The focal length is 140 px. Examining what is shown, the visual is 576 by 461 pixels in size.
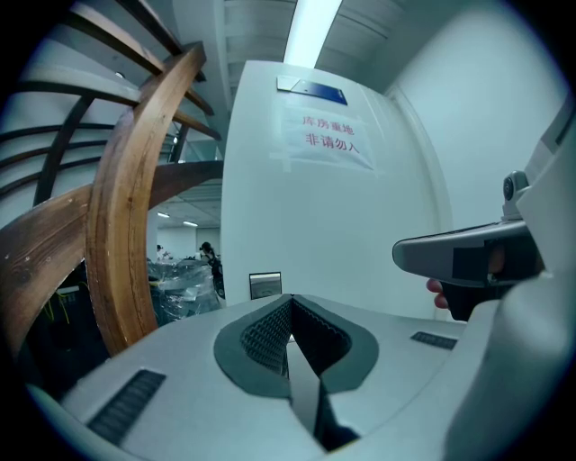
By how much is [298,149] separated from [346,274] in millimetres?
349

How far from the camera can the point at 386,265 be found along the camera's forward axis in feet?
1.162

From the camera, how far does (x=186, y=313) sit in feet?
2.074

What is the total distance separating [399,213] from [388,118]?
49.4 centimetres

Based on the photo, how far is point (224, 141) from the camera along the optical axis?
1.240 m

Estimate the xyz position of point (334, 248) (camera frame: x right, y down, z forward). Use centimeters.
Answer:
(11.0, 4.6, 32.4)

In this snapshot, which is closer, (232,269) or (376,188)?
(232,269)

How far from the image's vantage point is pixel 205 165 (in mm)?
1057

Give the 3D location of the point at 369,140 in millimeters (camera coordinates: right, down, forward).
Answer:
(285, -317, 395)

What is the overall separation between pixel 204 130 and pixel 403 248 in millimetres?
1269

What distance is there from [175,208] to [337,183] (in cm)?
421.0

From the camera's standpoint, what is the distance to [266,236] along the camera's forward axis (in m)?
0.293

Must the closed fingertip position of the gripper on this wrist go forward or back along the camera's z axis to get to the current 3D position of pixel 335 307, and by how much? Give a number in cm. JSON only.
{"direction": "back", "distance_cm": 2.7}

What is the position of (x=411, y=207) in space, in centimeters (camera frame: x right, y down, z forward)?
(45.8, -8.3, 40.7)

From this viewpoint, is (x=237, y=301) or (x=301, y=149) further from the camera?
(x=301, y=149)

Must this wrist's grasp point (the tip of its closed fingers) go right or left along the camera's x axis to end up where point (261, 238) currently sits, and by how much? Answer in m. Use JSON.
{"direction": "left", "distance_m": 0.069}

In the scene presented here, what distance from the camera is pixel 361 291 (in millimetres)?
328

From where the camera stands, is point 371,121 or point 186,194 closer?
point 371,121

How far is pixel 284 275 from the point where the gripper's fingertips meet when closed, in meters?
0.190

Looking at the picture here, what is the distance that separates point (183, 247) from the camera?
3251mm

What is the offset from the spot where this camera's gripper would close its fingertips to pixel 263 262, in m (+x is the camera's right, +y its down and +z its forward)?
(-0.065, 0.018, 0.176)

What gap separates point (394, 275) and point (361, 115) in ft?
1.970

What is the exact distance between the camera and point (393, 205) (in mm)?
384

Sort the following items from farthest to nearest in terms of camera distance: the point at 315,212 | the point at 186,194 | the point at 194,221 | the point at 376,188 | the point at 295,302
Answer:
the point at 194,221, the point at 186,194, the point at 376,188, the point at 315,212, the point at 295,302

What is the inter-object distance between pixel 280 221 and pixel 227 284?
18.0 cm

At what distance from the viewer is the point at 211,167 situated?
1.205 meters

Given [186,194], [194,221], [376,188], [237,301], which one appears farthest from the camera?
[194,221]
